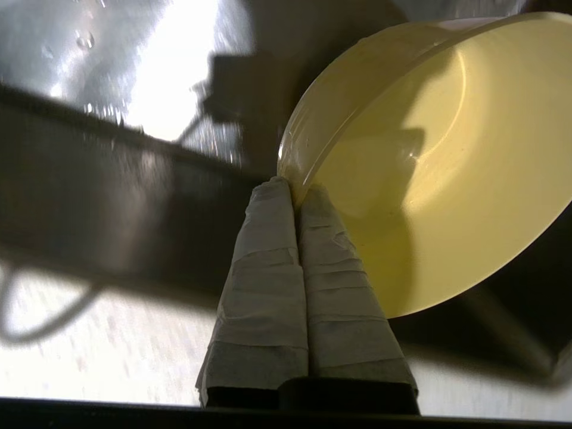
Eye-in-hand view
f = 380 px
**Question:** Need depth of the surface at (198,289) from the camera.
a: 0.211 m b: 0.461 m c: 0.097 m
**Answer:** a

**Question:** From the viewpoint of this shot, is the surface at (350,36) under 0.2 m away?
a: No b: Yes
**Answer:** a

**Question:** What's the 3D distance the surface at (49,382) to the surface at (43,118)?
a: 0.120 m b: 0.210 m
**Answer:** b

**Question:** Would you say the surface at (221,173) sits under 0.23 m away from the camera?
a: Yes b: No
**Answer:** b

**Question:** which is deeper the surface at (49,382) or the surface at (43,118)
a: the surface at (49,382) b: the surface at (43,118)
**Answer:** b

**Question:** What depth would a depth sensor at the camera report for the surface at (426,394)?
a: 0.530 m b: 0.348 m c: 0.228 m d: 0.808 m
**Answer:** c

